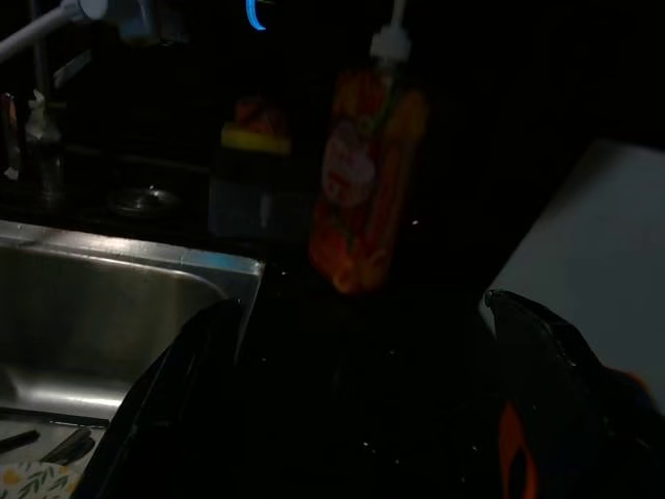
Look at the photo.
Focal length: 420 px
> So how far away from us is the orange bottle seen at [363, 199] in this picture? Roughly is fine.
39 centimeters
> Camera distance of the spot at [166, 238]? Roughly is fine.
50 centimeters
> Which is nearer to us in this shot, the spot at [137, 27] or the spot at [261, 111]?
the spot at [137, 27]
